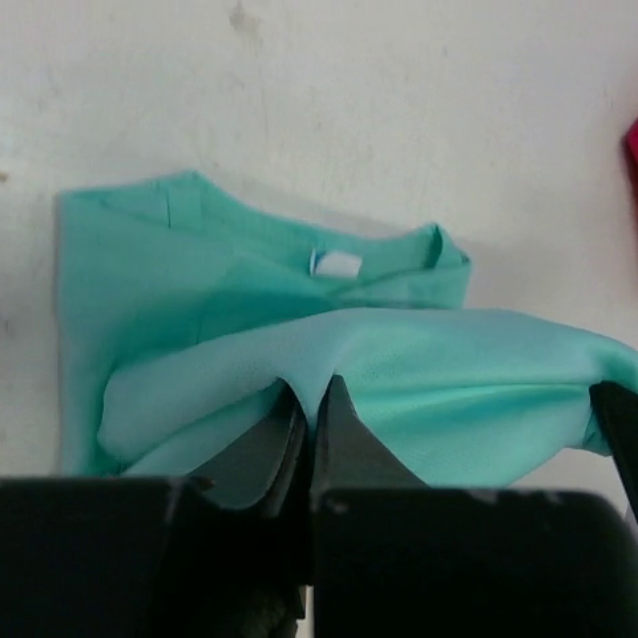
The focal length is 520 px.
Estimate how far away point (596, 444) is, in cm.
27.0
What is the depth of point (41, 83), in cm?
19.7
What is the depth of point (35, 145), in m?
0.20
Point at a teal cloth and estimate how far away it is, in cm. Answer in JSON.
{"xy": [193, 306], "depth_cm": 24.8}
